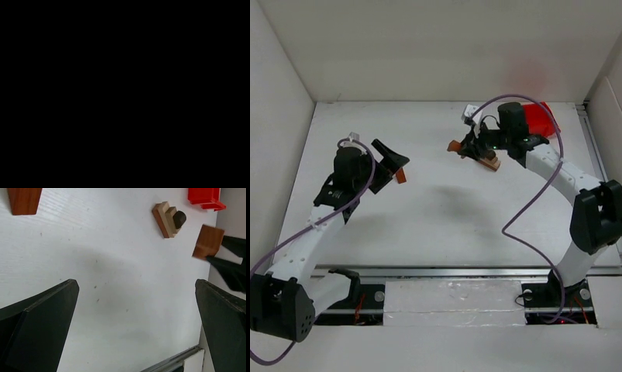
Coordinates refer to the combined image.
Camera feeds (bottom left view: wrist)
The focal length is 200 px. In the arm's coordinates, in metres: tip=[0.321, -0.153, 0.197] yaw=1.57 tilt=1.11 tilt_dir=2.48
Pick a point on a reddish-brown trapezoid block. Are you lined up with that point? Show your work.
Reddish-brown trapezoid block: pixel (24, 194)
Where the gripper would land if it went straight down: (32, 265)
Offset right in the picture ≈ -0.014 m
Offset up in the picture ≈ 0.088 m
Picture right, in the arm's axes = (cos(yaw), sin(yaw)) = (cos(1.57), sin(1.57)) = (0.001, 1.000)
Picture up, in the arm's axes = (-sin(yaw), cos(yaw)) = (-1.000, 0.001)
Move = offset right * picture right + offset up * picture up = -0.014 * (0.001, 1.000) + 0.088 * (-1.000, 0.001) = (-0.088, -0.014) m
New position = tip + move = (0.321, -0.153) + (-0.088, -0.014) = (0.233, -0.167) m
Length of the move = sqrt((-0.088)^2 + (-0.014)^2) = 0.089 m
Lined up (within 0.02 m)? 0.089 >= 0.02, so no
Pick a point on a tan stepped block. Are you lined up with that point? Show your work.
Tan stepped block: pixel (164, 221)
Where the gripper would land if it went straight down: (32, 265)
Offset right in the picture ≈ 0.293 m
Offset up in the picture ≈ 0.079 m
Picture right, in the arm's axes = (cos(yaw), sin(yaw)) = (cos(1.57), sin(1.57)) = (0.001, 1.000)
Picture up, in the arm's axes = (-sin(yaw), cos(yaw)) = (-1.000, 0.001)
Move = offset right * picture right + offset up * picture up = 0.293 * (0.001, 1.000) + 0.079 * (-1.000, 0.001) = (-0.079, 0.293) m
New position = tip + move = (0.321, -0.153) + (-0.079, 0.293) = (0.242, 0.140) m
Length of the move = sqrt((-0.079)^2 + 0.293^2) = 0.303 m
Lined up (within 0.02 m)? 0.303 >= 0.02, so no
